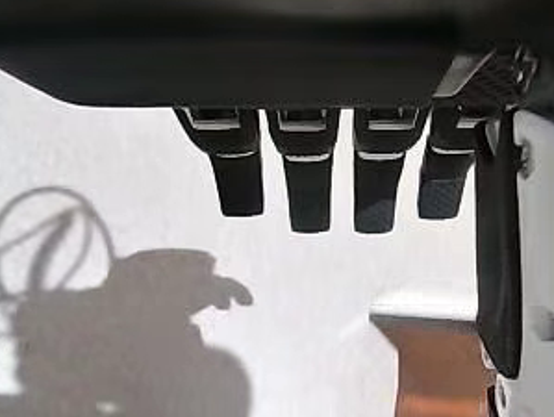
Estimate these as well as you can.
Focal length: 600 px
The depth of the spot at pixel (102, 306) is 0.542m.
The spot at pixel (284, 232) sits 0.606m from the camera.
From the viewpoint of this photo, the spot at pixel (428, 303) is 0.627m away.
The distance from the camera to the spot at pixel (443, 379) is 0.603m.
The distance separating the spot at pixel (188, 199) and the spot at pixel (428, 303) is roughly 0.272m.
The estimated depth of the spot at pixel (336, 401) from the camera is 0.569m.
